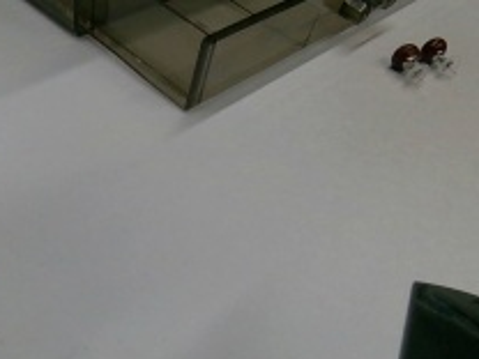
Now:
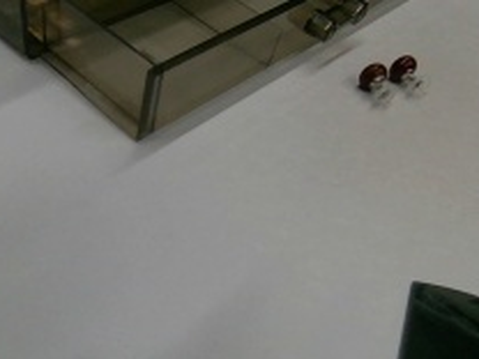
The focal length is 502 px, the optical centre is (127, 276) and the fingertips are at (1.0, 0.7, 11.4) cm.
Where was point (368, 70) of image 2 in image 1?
[401, 50]
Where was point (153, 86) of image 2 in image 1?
[205, 54]
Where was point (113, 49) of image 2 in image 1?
[165, 23]
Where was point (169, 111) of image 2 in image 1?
[216, 83]
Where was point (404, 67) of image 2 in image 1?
[434, 49]
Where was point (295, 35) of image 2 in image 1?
[330, 17]
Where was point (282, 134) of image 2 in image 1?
[320, 109]
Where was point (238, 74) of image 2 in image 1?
[276, 54]
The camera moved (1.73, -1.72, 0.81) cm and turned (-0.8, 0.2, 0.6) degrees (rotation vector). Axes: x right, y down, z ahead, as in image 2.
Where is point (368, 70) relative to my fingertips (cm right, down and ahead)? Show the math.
In image 1: (401, 50)
Lens distortion: small
With the camera's turn undone = (401, 50) rotated by (0.8, -0.2, -0.6) degrees = (398, 39)
Parallax in y = 39 - 70 = -31 px
Pixels from centre = 39 - 276 = -237 px
Depth = (focal length * move down - pixels from centre * move ahead) / parallax = (502 * (-1.72) - (-237) * 0.81) / (-31) = (-863.44 - (-191.97)) / (-31) = -671.47 / (-31) = 21.7 cm
Right of the camera ~ 10.5 cm
Down from the camera ~ -9.0 cm
From the fingertips = (right, down, depth) - fingertips = (10.5, -9.0, 21.7) - (1.0, 0.7, 11.4) = (9.5, -9.7, 10.3) cm
Is that point where the fingertips would close? no
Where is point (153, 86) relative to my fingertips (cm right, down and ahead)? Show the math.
In image 1: (205, 54)
Lens distortion: small
With the camera's turn undone = (205, 54) rotated by (0.8, -0.2, -0.6) degrees = (201, 45)
Parallax in x = 201 - 153 = 48 px
Pixels from centre = 201 - 127 = 74 px
Depth = (focal length * move right - pixels from centre * move ahead) / parallax = (502 * 1.73 - 74 * 0.81) / 48 = (868.46 - 59.94) / 48 = 808.52 / 48 = 16.8 cm
Right of the camera = (x - centre x) * depth / focal length = (153 - 127) * 16.8 / 502 = 0.9 cm
Down from the camera = (y - centre y) * depth / focal length = (86 - 276) * 16.8 / 502 = -6.4 cm
From the fingertips = (right, down, depth) - fingertips = (0.9, -6.4, 16.8) - (1.0, 0.7, 11.4) = (-0.1, -7.1, 5.4) cm
Is that point where the fingertips would close? no
